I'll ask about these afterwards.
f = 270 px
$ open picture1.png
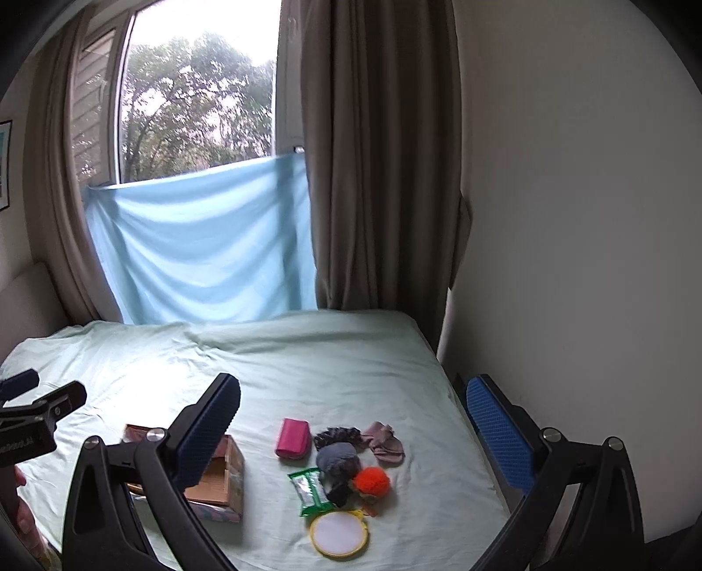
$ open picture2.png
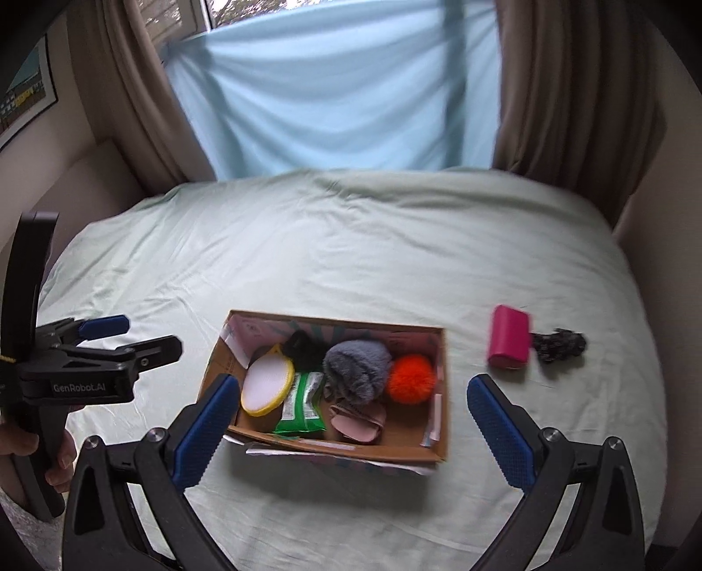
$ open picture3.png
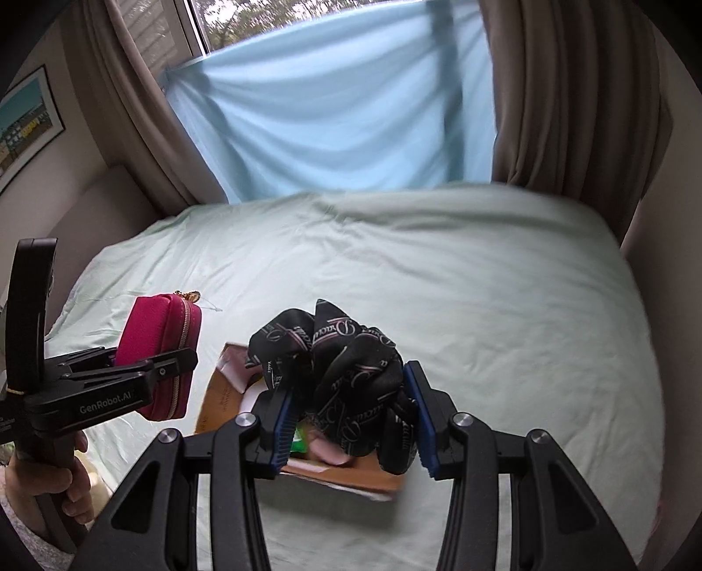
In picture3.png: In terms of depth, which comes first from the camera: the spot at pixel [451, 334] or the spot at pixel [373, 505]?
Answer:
spot at pixel [373, 505]
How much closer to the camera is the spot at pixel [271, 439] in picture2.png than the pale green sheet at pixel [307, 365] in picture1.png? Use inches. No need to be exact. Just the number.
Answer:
21
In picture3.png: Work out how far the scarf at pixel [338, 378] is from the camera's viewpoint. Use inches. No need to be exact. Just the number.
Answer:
4
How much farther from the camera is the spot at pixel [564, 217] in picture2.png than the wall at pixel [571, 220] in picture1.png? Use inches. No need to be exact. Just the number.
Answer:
4
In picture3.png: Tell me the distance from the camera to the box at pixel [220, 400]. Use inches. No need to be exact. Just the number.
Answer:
15
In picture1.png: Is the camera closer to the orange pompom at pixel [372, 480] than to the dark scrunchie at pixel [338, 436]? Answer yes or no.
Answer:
yes
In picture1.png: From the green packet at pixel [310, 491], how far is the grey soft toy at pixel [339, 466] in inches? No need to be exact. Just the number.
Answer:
3
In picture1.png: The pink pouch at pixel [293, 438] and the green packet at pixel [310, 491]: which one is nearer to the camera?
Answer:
green packet
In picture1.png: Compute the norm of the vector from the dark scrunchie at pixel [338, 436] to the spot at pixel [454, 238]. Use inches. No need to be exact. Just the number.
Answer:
29
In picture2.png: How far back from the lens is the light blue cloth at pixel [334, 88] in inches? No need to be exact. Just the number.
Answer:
28
